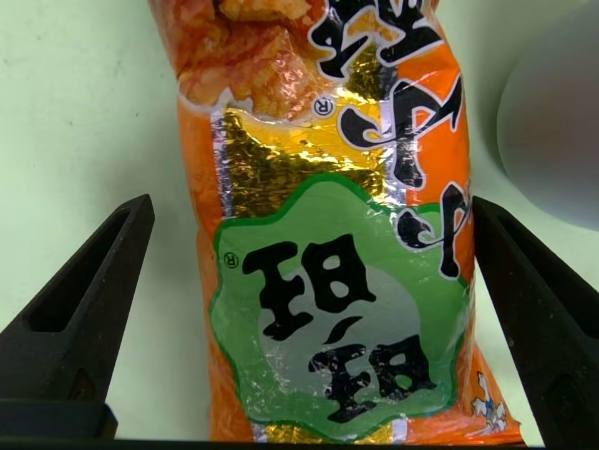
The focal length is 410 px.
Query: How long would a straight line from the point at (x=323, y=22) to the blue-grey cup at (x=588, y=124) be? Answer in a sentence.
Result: A straight line from the point at (x=323, y=22) to the blue-grey cup at (x=588, y=124) would be 2.5 inches long.
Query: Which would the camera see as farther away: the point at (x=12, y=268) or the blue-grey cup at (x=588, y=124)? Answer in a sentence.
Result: Comparing how far the point at (x=12, y=268) and the blue-grey cup at (x=588, y=124) are from the camera, the farther is the point at (x=12, y=268).
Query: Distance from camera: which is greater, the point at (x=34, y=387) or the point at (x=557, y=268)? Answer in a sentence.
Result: Looking at the point at (x=34, y=387) and the point at (x=557, y=268), the one further back is the point at (x=557, y=268).
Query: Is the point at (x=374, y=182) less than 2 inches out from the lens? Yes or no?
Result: No.
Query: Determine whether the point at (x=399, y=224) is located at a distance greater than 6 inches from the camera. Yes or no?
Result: No.
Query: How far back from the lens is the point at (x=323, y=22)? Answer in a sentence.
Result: From the lens, the point at (x=323, y=22) is about 3.2 inches away.
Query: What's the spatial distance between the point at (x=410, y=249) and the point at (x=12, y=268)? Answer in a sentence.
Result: The estimated distance from the point at (x=12, y=268) to the point at (x=410, y=249) is 5.4 inches.
